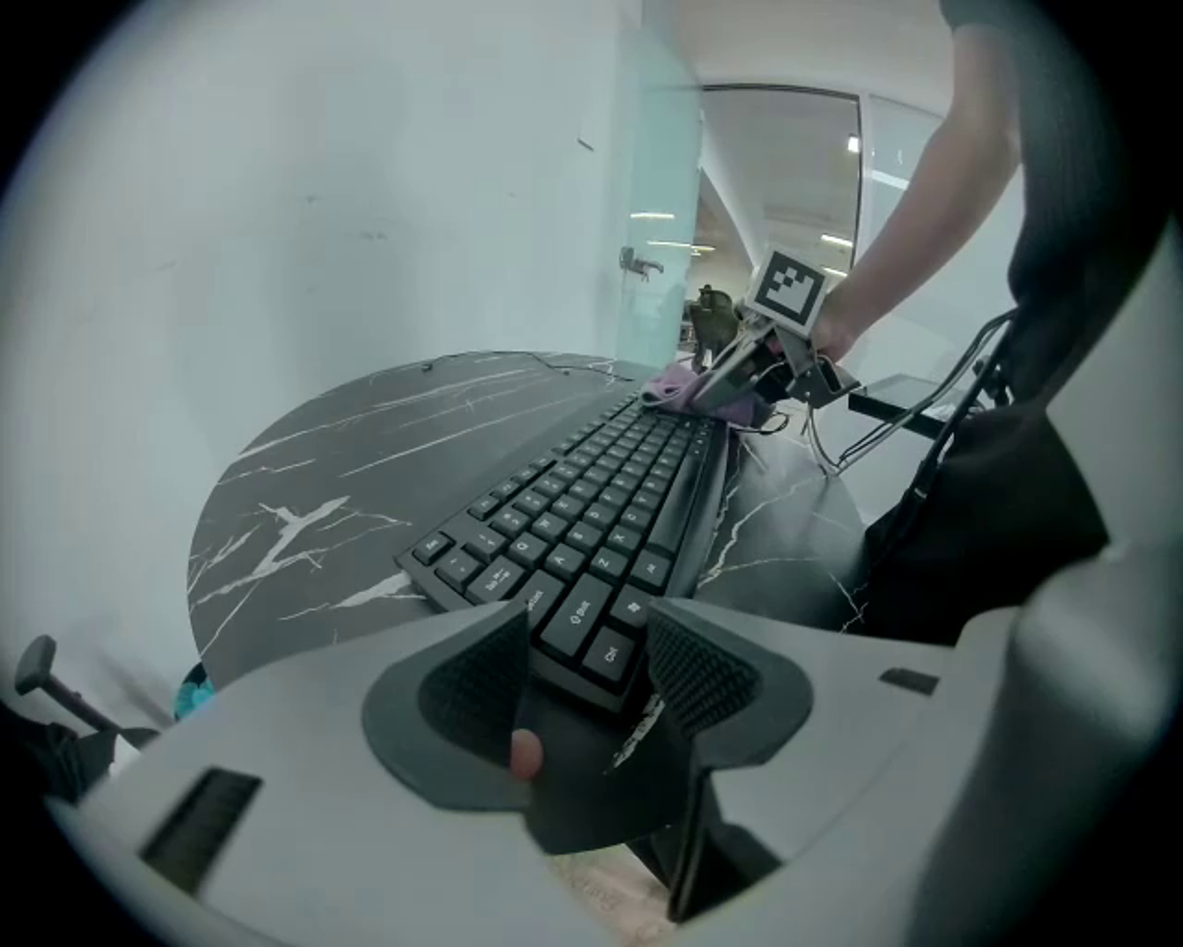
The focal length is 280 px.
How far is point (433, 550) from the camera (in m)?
0.125
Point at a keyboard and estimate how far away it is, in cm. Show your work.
Pixel: (601, 518)
Opposite edges: (482, 488), (696, 581)
Size in pixels = √((696 − 482)² + (581 − 488)²) = 233 px
Real size ≈ 13.7 cm
Distance = focal length × real size / size in pixels = 280 × 13.7 / 233 = 16.5 cm
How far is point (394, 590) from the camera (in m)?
0.125
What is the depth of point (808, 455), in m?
0.312
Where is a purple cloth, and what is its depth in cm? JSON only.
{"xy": [671, 393], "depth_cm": 31.2}
